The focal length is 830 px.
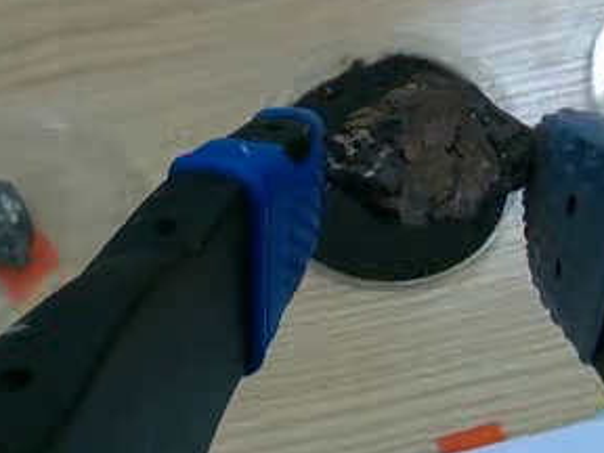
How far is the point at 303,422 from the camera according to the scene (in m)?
0.264

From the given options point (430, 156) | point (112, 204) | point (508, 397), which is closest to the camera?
point (430, 156)

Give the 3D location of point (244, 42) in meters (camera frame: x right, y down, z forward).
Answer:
(-0.022, -0.069, 0.305)

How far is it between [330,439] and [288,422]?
1.4cm

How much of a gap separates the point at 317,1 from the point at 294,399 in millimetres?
146

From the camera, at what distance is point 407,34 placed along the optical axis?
30.2cm

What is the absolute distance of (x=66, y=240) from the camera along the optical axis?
0.940 feet

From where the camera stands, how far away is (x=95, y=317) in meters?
0.086

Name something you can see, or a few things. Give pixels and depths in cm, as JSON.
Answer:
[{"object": "mineral", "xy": [422, 147], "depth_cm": 14.0}, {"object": "iron filings", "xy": [380, 246], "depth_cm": 27.5}]

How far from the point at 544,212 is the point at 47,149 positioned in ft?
0.684

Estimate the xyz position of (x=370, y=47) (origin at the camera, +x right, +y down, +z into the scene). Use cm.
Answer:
(2.5, -6.7, 30.1)

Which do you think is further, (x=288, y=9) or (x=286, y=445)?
(x=288, y=9)

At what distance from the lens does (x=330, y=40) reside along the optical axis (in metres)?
0.303

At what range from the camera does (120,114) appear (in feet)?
0.984

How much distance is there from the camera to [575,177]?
0.124m

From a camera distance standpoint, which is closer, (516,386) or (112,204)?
(516,386)

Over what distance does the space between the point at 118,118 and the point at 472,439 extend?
0.163 metres

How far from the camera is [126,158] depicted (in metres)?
0.295
